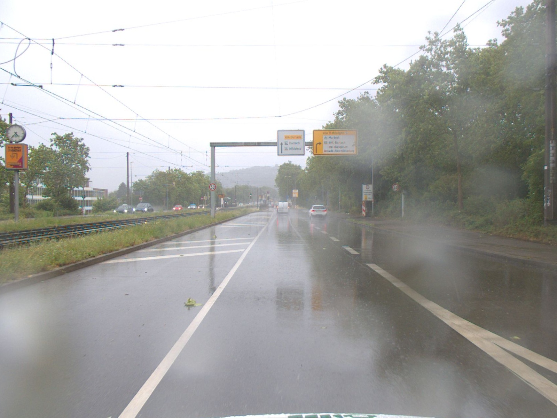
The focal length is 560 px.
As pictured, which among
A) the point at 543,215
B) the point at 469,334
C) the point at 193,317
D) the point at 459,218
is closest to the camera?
the point at 469,334

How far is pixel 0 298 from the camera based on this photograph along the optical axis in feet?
30.0

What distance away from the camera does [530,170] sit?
24370 millimetres

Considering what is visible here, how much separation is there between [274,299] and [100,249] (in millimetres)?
31746

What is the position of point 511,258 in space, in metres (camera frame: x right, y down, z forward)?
(6.74, 1.37, 15.99)

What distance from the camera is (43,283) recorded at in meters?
10.7

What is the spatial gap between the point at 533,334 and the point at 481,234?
61.8 feet

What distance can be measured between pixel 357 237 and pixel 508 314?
38.1 meters

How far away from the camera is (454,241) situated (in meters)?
21.0

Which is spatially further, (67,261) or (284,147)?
(284,147)

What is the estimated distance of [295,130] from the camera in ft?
150

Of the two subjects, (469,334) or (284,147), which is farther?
(284,147)

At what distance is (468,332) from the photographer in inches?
269

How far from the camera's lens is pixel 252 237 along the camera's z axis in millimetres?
46238

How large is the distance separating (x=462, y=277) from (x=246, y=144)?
1393 inches

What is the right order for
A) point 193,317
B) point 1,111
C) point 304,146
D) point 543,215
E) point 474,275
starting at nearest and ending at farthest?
1. point 193,317
2. point 474,275
3. point 543,215
4. point 304,146
5. point 1,111

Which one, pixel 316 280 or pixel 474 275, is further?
pixel 316 280

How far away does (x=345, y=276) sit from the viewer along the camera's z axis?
1811 inches

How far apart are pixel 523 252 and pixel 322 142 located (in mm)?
30286

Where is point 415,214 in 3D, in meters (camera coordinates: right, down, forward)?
(10.02, 0.40, 40.58)

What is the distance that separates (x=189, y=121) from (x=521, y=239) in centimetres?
3018

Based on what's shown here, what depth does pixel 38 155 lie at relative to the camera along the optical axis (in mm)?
69954

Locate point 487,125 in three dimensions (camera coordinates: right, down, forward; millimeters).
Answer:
(15964, -6063, 42229)
